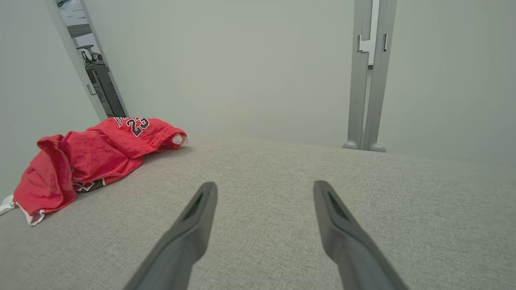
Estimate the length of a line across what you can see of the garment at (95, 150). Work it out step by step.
Real span ≈ 28.0 cm
Endpoints: (6, 198), (156, 118)
Span in pixels = √((156 − 6)² + (198 − 118)²) = 170 px
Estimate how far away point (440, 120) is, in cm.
53.1
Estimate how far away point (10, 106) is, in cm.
63.5
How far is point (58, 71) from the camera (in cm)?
71.3
